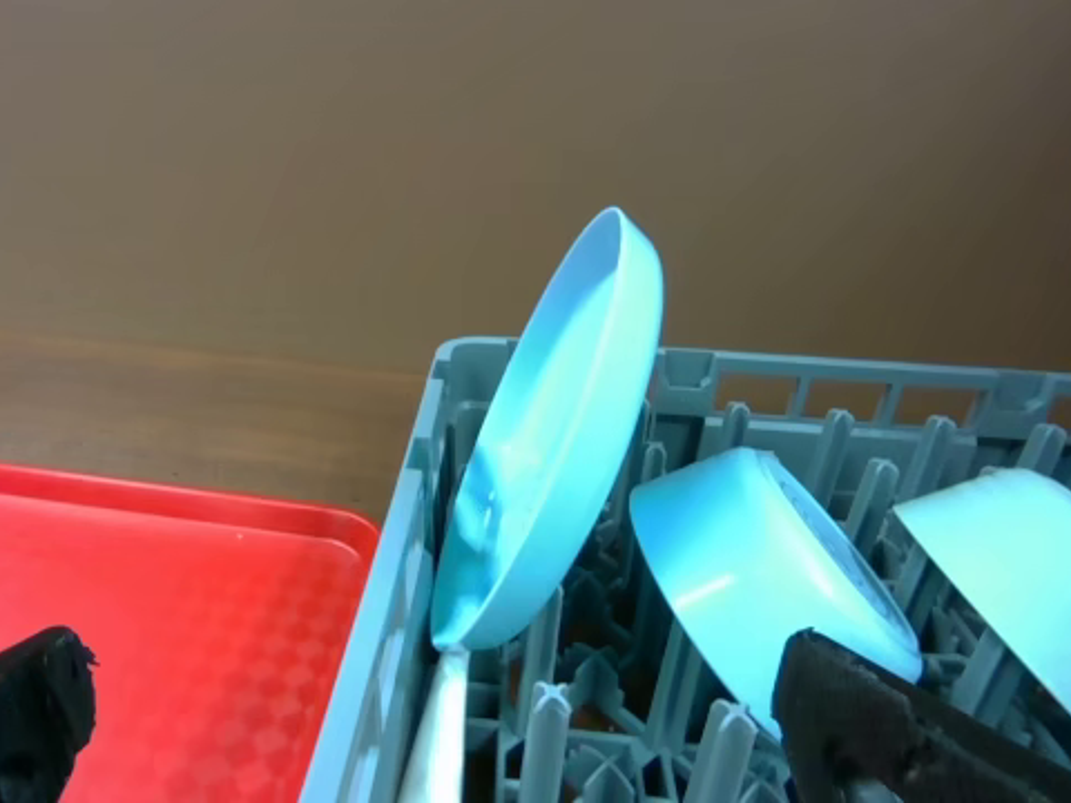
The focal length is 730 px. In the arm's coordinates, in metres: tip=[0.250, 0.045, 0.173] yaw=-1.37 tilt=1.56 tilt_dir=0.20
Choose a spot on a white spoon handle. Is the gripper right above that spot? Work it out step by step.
White spoon handle: pixel (445, 714)
Where the gripper would land: below the image
Gap right in the image ≈ 0.007 m
Gap up in the image ≈ 0.116 m
Image right, in the arm's axes = (cos(yaw), sin(yaw)) = (cos(-1.37), sin(-1.37)) = (0.199, -0.980)
Image up, in the arm's axes = (-sin(yaw), cos(yaw)) = (0.980, 0.199)
Move = gap right · image right + gap up · image up = 0.007 · (0.199, -0.980) + 0.116 · (0.980, 0.199) = (0.115, 0.016) m
Target = tip + move = (0.250, 0.045) + (0.115, 0.016) = (0.365, 0.061) m
Distance to move = √(0.115² + 0.016²) = 0.116 m
Lined up (within 0.02 m)? 0.116 ≥ 0.02, so no
